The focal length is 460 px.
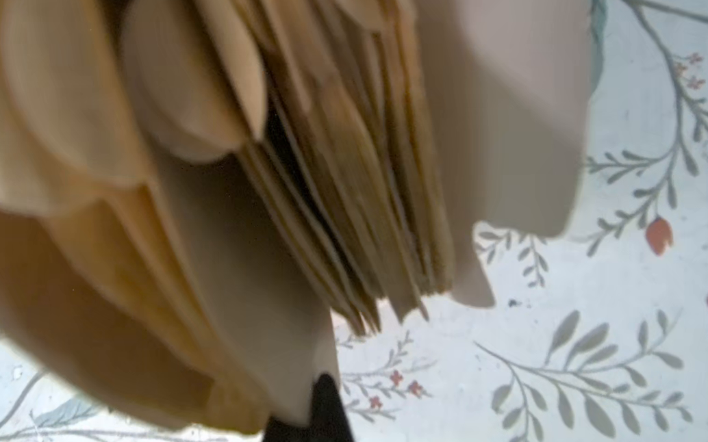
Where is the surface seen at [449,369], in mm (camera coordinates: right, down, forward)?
(29, 43, 160)

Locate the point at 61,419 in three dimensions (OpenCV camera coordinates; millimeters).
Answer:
(-99, 61, 159)

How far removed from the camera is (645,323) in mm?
159

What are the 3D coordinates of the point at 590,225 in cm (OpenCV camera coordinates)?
(7.2, 0.0, 15.2)

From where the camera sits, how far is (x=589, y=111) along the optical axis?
0.144 metres

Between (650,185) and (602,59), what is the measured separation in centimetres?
3.9

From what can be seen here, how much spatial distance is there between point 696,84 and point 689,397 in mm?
91

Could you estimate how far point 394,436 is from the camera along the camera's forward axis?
0.164 metres

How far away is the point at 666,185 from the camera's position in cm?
15.0

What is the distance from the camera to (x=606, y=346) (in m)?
0.160

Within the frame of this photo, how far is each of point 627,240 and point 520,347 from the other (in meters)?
0.045

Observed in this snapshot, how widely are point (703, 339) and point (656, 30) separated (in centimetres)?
9.0

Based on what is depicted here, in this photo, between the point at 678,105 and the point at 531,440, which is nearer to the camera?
the point at 678,105

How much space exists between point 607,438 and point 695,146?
9.0cm

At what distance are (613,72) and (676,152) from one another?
3.0 cm

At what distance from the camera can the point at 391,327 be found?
0.513 ft

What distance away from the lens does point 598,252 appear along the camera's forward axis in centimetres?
15.4

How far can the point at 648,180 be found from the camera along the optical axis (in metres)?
0.150

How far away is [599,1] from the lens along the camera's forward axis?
0.137m
